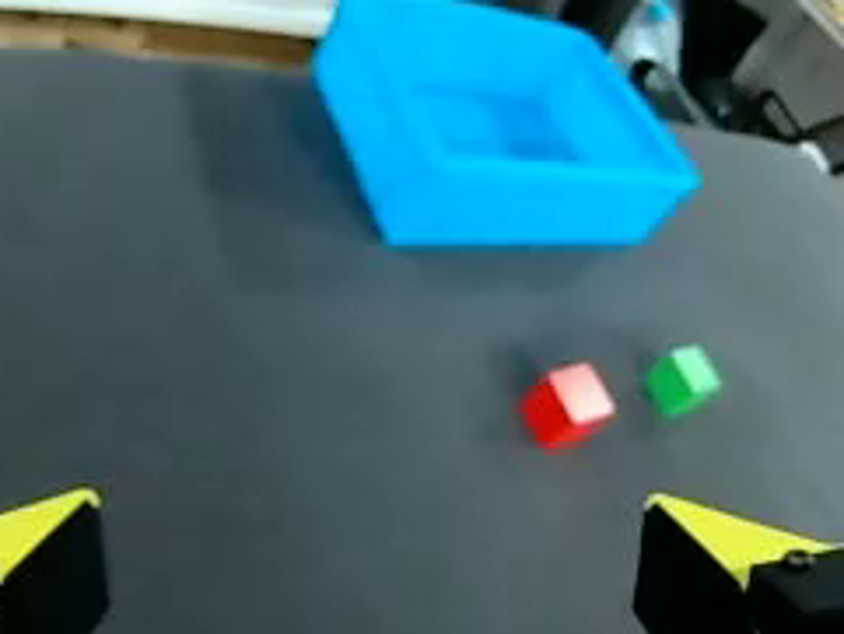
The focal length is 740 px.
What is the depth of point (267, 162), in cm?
41.4
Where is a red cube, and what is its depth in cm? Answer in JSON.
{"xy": [569, 401], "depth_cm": 34.6}
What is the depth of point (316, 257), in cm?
38.0
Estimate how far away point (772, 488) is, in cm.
40.8
